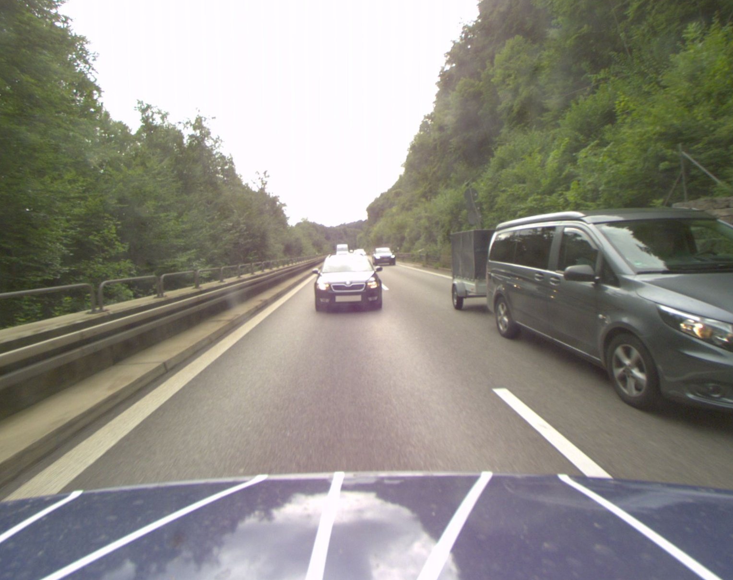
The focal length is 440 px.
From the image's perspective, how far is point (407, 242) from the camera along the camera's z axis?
55015 millimetres

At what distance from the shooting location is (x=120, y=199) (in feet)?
72.7

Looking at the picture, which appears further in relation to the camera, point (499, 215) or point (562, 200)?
point (499, 215)

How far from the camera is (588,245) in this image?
7.66 meters

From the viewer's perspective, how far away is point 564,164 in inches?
742

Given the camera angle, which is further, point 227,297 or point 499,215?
point 499,215

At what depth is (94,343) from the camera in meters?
5.01

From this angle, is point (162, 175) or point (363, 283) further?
point (162, 175)

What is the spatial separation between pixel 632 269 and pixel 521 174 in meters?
14.3

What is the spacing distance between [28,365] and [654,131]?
15.4 metres

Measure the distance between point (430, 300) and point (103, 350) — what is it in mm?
9925

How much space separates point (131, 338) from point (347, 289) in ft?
18.2

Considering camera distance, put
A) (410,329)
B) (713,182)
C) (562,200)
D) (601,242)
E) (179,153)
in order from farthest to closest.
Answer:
(179,153)
(562,200)
(713,182)
(410,329)
(601,242)

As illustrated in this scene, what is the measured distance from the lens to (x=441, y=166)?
209ft

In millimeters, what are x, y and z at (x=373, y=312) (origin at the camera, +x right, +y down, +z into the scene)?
(126, 585, 11787)

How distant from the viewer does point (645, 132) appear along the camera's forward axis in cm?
1295

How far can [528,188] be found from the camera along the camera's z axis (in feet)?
55.7

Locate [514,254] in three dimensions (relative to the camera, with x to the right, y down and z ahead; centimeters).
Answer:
(231, -59, 708)

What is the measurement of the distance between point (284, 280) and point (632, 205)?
15.0m

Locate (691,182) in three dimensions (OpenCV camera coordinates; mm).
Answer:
(7875, -2663, 11016)

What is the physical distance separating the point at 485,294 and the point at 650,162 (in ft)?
22.9

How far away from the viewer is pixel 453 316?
10.5 meters

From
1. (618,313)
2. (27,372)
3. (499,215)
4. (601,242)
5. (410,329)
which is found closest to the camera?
(27,372)
